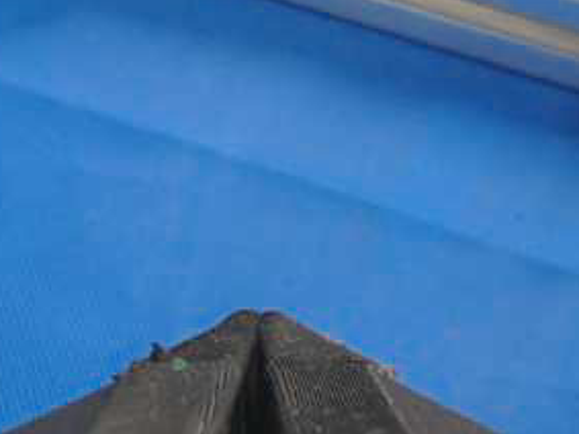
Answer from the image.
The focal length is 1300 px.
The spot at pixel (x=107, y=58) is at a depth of 322 mm.
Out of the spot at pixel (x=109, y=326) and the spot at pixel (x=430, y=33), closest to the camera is the spot at pixel (x=109, y=326).
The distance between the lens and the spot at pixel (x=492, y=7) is 332 mm.
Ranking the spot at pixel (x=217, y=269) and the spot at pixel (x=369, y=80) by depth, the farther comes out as the spot at pixel (x=369, y=80).
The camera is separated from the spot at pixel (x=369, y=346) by 270 mm.
